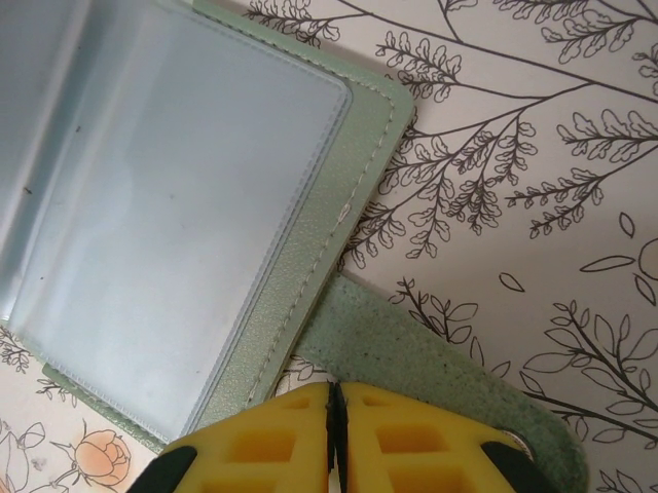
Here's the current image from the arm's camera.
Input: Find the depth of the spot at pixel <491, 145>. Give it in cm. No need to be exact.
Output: 8 cm.
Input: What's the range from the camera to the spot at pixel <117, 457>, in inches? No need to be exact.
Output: 4 in.
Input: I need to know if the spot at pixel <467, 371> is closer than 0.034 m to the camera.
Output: No.
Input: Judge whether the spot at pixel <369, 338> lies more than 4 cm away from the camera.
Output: Yes.
